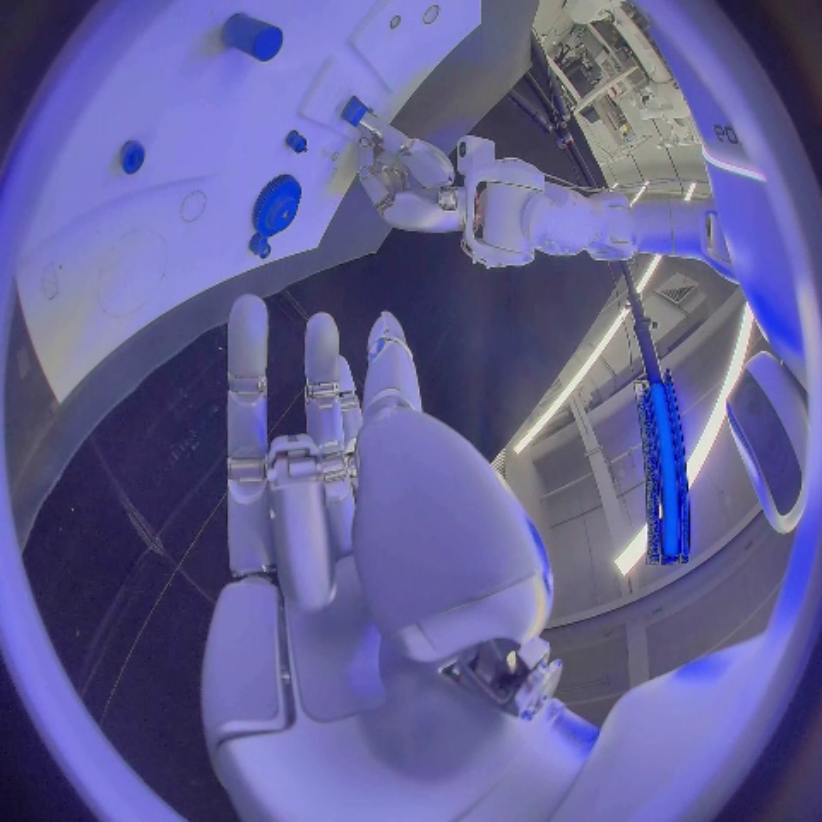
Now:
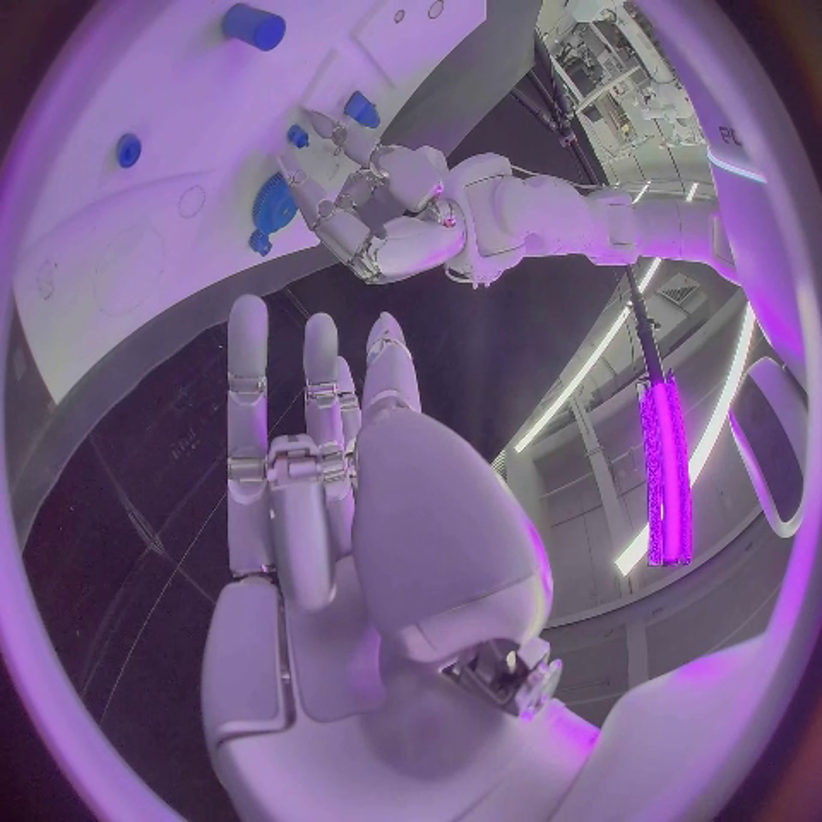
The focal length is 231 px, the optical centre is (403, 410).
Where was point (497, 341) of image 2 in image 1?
[496, 342]
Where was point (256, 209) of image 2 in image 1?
[255, 213]
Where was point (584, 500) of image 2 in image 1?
[584, 501]
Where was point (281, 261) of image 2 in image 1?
[281, 263]
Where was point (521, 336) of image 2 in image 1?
[519, 337]
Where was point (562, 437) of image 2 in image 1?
[561, 438]
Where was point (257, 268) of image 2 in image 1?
[257, 270]
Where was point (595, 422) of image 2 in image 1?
[594, 422]
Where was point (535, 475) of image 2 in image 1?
[534, 475]
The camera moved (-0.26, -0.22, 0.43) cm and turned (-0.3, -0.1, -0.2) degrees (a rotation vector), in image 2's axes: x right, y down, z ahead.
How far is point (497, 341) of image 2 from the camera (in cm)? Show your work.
Match in image 1: (496, 342)
Lens distortion: too large to triangulate
Depth ≈ 104.1 cm
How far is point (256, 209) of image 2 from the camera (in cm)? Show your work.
Match in image 1: (255, 213)
Lens distortion: too large to triangulate
Depth ≈ 16.8 cm
